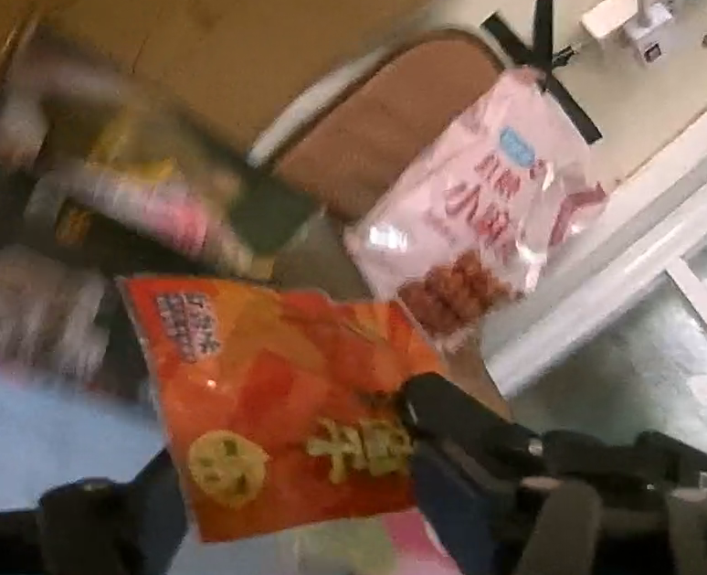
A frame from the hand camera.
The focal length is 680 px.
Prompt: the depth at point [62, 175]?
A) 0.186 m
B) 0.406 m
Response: A

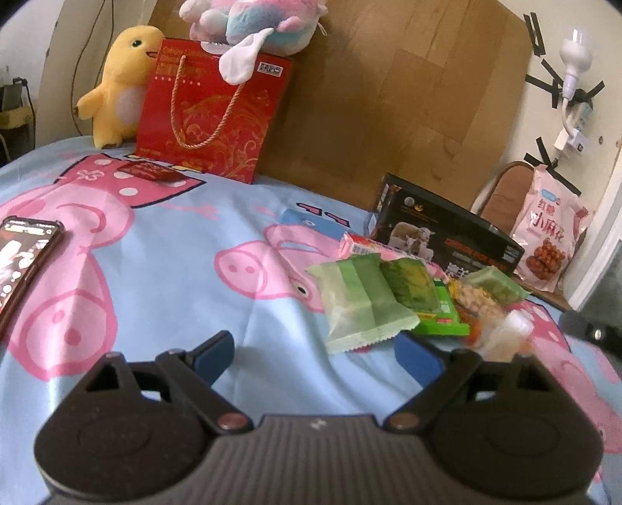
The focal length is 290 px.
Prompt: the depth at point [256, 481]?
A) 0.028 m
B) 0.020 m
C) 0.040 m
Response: C

